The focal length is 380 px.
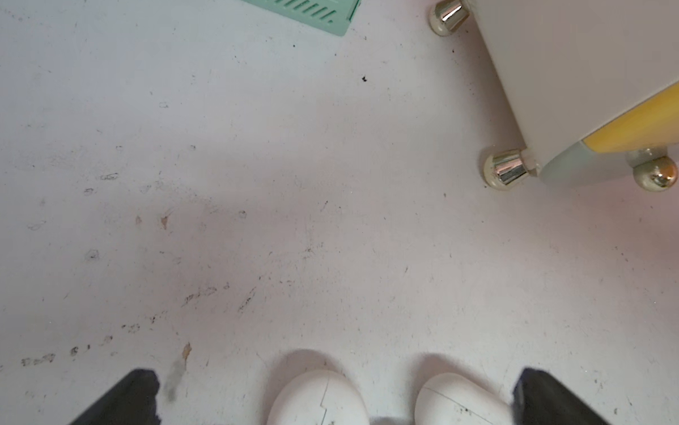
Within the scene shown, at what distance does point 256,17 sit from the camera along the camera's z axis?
24.9cm

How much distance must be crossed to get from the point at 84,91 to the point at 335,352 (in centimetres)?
19.1

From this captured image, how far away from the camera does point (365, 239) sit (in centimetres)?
23.4

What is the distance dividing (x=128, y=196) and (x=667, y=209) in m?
0.417

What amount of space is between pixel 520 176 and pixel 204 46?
0.733 ft

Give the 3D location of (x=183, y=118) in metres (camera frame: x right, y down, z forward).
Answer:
(-0.090, -0.051, 0.216)

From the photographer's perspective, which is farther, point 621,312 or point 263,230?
point 621,312

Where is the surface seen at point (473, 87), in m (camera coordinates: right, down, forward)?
(0.107, -0.094, 0.298)

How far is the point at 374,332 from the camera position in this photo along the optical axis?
0.221 meters

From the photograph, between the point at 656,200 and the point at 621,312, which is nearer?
the point at 621,312

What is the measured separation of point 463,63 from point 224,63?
189mm

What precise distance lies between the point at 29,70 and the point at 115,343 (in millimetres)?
142

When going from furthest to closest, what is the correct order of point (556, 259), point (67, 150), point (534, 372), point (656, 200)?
point (656, 200) > point (556, 259) > point (67, 150) > point (534, 372)

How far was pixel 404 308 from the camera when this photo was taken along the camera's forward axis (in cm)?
23.0

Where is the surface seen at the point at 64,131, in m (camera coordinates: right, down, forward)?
(-0.143, -0.040, 0.194)

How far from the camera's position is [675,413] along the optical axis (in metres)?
0.274

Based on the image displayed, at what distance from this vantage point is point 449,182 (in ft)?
0.871

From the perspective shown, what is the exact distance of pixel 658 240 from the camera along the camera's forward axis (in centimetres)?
31.8

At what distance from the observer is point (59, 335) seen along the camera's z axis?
173 millimetres

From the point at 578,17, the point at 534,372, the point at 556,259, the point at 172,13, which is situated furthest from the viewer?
the point at 556,259

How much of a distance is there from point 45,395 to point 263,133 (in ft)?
0.508

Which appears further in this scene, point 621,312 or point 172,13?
point 621,312

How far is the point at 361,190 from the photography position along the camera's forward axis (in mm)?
241
